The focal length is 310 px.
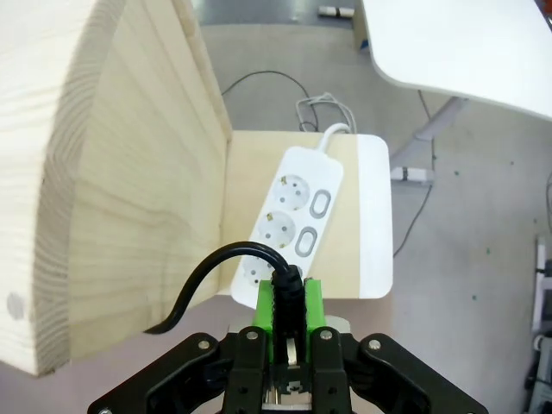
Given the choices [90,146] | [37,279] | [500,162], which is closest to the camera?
[37,279]

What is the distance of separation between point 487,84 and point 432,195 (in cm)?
92.6

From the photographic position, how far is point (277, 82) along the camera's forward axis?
142.2 cm

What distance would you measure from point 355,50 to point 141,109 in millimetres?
1614

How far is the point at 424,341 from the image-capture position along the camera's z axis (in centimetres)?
122.2

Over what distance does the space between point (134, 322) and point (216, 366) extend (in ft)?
0.20

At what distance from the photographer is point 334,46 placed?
57.38 inches

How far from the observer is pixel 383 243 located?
0.35 m

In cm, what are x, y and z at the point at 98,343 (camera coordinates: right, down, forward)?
(-6.9, 5.0, 10.1)

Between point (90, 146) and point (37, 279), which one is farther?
point (90, 146)

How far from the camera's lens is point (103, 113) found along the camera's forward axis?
10.3 centimetres

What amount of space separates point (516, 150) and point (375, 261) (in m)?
1.63

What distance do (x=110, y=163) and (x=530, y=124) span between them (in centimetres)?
211.5

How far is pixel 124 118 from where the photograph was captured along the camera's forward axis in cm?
12.1

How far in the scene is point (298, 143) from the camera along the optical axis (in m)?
0.37

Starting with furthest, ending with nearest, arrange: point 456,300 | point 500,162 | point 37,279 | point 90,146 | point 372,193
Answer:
point 500,162
point 456,300
point 372,193
point 90,146
point 37,279

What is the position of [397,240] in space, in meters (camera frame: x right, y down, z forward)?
(0.522, 0.114, 1.292)

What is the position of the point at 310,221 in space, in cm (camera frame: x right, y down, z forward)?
(3.4, 0.7, 31.6)

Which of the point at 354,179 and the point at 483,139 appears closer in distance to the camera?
the point at 354,179

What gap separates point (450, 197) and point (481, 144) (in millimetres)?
378

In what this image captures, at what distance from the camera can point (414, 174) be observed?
1.28 m

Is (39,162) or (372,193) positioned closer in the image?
(39,162)

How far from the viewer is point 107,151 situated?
0.362 feet
